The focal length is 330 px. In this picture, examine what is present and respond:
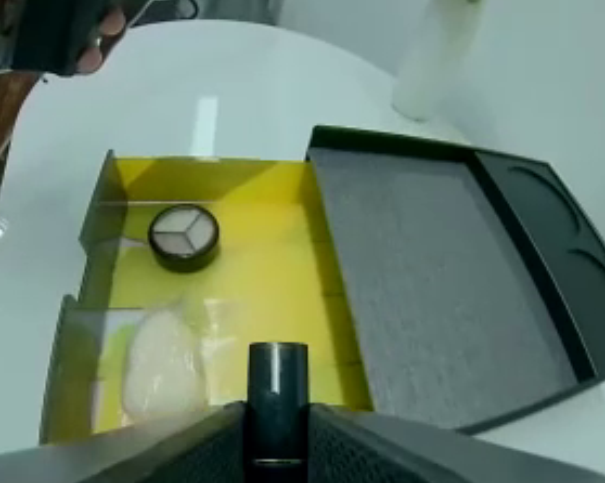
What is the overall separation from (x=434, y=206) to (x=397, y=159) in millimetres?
50

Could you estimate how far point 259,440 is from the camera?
0.341ft

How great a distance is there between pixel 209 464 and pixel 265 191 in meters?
0.20

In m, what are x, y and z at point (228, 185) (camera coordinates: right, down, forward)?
(-0.057, -0.044, 0.246)

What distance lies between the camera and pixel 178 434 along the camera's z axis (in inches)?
3.14

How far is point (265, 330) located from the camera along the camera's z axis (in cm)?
20.5

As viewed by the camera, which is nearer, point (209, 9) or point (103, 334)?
point (103, 334)

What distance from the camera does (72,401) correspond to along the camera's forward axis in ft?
0.42

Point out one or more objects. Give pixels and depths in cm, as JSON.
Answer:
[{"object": "black lipstick tube", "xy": [274, 436], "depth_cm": 10.4}, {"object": "white vase", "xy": [441, 59], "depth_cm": 35.9}, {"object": "round compact", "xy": [181, 237], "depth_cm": 21.1}, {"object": "pale puff", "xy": [159, 362], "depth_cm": 13.8}]

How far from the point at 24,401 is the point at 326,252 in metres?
0.23

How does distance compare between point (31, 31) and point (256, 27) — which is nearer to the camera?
point (31, 31)

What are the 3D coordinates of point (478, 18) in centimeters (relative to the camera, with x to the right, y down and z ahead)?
(20.7, -25.9, 31.6)

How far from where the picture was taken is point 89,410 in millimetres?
148

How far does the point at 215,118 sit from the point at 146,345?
0.27 metres

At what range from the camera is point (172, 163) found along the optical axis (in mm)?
222

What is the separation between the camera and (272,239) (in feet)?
0.81

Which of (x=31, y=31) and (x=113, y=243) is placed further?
(x=113, y=243)

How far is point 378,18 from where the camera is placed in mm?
799
